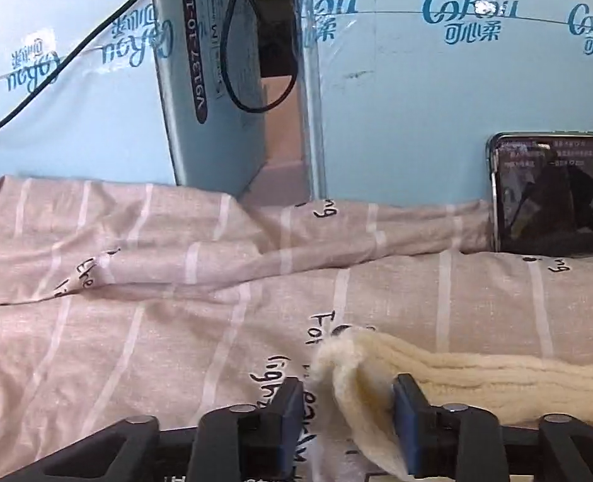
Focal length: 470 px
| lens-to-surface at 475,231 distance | 24.7 cm. |
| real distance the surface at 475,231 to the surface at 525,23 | 12.2 cm. |
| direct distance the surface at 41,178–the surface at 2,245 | 6.3 cm. |
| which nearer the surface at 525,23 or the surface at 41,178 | The surface at 525,23. |
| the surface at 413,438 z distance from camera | 10.2 cm. |
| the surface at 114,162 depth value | 27.8 cm. |
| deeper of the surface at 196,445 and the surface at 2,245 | The surface at 2,245. |
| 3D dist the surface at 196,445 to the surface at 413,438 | 5.1 cm. |
